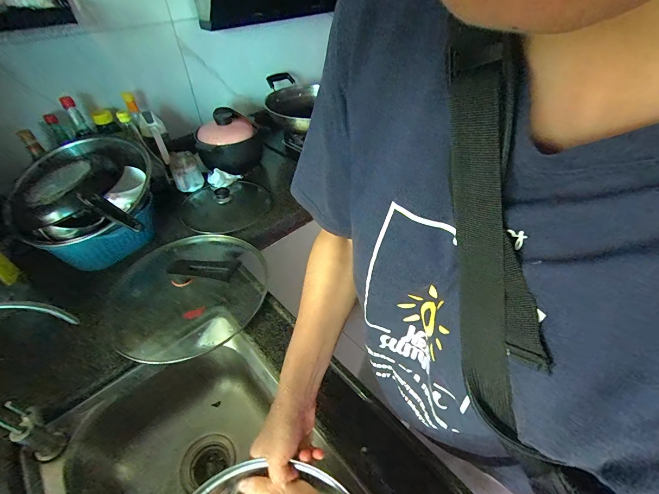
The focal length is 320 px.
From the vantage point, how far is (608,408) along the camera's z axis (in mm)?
144

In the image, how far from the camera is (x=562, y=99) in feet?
0.485

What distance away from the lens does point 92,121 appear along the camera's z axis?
96.7cm

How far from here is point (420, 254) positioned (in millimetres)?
248

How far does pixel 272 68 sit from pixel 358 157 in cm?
141.0

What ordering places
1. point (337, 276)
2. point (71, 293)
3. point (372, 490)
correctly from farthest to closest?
point (71, 293), point (372, 490), point (337, 276)

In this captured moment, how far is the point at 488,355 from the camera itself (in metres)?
0.211

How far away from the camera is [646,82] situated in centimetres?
12.1

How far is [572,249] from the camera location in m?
0.149

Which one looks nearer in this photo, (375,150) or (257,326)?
(375,150)

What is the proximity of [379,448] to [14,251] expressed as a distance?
825mm

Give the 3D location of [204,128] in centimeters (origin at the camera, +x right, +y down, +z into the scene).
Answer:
(-41.2, -39.1, 104.5)

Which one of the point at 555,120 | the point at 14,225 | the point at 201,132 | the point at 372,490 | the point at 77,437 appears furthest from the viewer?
the point at 201,132

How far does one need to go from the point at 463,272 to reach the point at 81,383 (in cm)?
67.1

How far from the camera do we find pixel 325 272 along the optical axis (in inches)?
16.55

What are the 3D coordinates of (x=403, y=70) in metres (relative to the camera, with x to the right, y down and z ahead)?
(0.049, -0.117, 0.209)

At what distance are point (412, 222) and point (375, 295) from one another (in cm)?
9.6

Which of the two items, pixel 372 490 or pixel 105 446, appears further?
pixel 105 446

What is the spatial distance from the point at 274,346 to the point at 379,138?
49.1cm

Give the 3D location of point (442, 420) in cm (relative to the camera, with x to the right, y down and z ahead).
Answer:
(11.1, 17.0, 30.9)

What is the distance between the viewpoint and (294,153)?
1260mm

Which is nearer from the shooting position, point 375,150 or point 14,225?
point 375,150

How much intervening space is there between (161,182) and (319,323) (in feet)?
2.666
